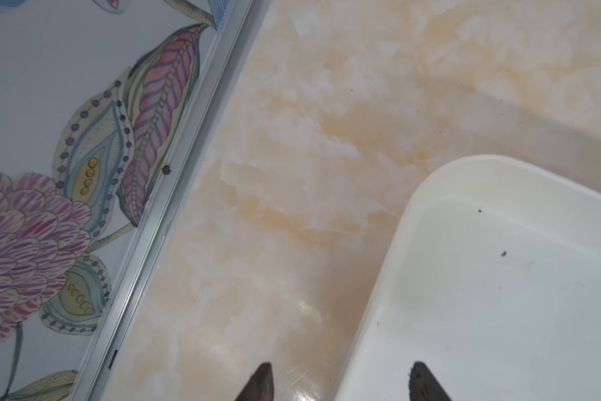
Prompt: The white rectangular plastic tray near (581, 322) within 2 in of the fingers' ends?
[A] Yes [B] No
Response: [B]

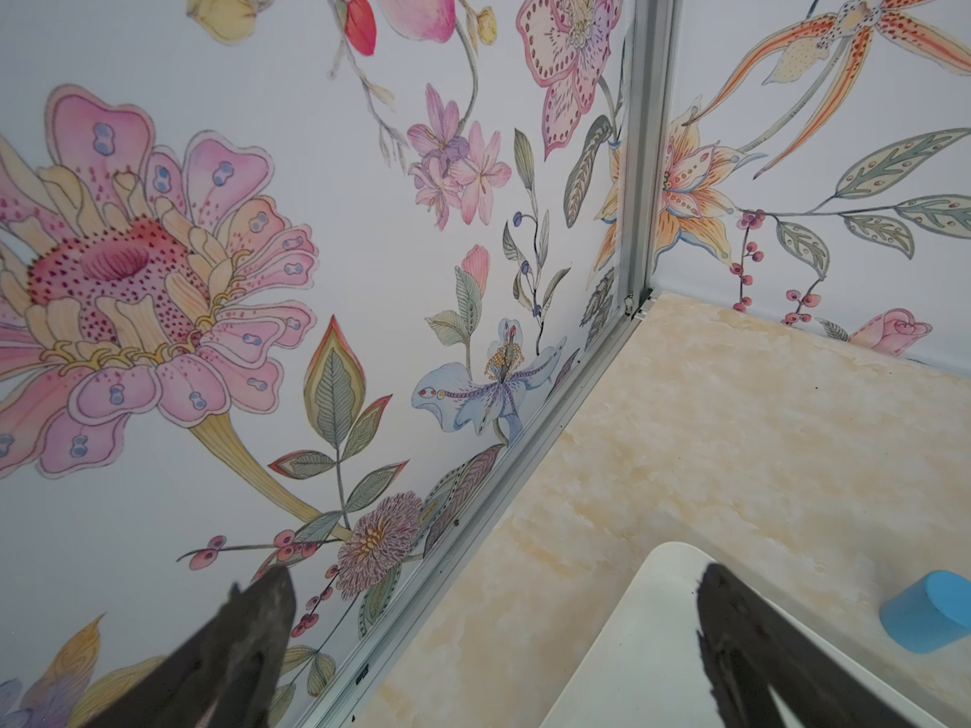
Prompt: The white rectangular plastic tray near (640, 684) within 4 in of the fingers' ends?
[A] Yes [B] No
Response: [B]

